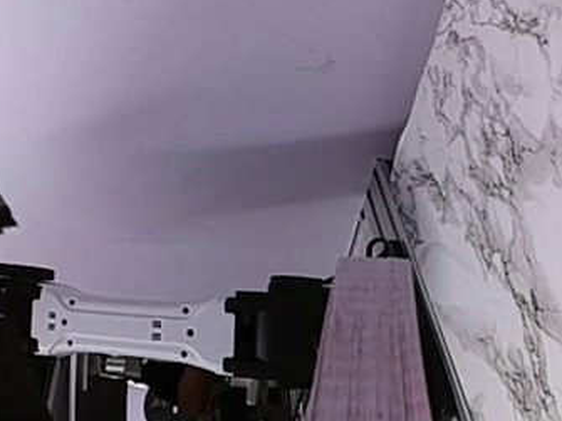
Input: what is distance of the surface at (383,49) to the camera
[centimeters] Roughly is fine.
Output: about 56 centimeters
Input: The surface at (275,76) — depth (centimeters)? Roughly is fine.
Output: about 57 centimeters
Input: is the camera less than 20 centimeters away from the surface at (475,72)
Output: no
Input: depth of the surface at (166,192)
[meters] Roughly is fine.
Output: about 0.66 meters
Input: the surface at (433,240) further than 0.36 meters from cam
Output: yes
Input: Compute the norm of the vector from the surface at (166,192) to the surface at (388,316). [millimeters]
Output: about 583 millimeters
